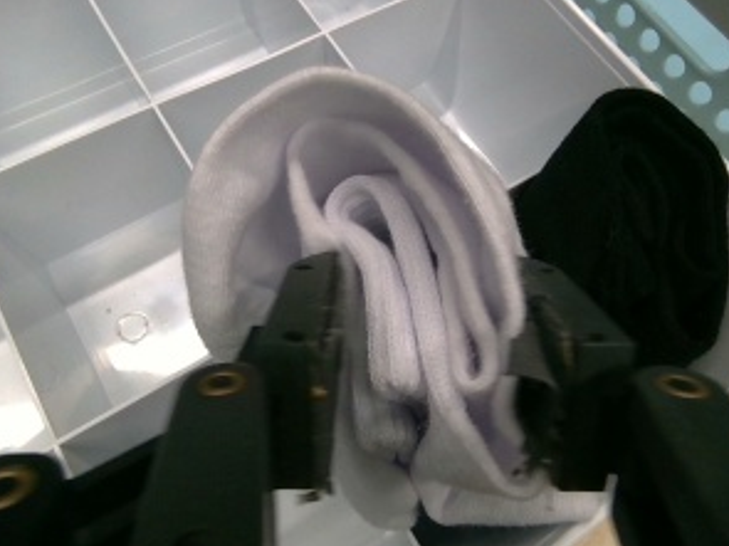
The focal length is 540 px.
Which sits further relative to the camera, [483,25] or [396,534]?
[483,25]

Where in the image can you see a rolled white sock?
(396, 223)

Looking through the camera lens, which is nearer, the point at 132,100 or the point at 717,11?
the point at 717,11

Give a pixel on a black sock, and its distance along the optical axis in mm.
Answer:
[631,208], 144 mm

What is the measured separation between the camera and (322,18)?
0.251 m

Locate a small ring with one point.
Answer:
(134, 329)

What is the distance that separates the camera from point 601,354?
2.69 inches

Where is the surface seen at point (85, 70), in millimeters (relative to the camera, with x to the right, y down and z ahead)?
(-116, -84, 224)

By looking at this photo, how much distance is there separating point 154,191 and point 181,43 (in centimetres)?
8.1

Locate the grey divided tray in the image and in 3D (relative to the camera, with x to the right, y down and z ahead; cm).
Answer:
(38,134), at (-13.5, -5.7, 22.4)

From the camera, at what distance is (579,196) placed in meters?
0.141

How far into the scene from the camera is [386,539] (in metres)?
0.172

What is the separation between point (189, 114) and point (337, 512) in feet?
0.457

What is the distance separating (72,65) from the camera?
8.66 inches

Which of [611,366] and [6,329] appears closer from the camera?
[611,366]

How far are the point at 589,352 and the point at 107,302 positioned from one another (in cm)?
17.9

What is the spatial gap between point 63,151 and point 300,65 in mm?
80

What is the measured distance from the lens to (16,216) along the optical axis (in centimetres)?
17.2

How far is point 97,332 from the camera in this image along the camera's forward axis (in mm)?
194

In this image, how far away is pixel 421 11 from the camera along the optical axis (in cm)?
19.7

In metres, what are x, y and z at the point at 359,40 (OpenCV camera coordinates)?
(-0.002, -0.084, 0.193)
